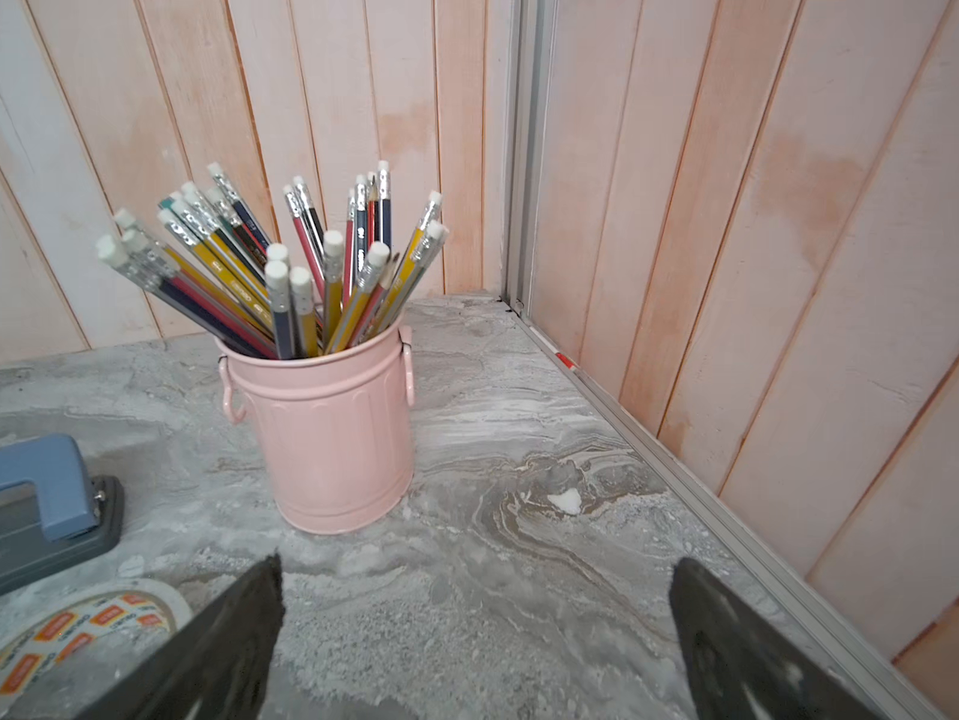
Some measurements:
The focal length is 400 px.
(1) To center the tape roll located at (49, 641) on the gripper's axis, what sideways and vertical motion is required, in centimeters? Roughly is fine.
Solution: Left: 20 cm and down: 10 cm
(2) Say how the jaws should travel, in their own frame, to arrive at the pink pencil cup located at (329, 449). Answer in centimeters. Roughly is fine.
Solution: Left: 8 cm, down: 4 cm and forward: 10 cm
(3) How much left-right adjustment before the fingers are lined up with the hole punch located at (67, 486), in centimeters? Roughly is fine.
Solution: Left: 23 cm
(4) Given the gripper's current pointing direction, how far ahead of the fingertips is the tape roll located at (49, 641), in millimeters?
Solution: 45 mm
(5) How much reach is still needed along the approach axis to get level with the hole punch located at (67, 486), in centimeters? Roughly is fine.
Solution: 10 cm
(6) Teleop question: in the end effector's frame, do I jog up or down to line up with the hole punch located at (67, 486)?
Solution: Down
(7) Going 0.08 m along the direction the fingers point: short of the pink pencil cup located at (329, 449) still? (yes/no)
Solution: Yes
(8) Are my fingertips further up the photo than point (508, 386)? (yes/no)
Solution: No
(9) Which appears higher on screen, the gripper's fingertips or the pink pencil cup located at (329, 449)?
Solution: The pink pencil cup located at (329, 449)
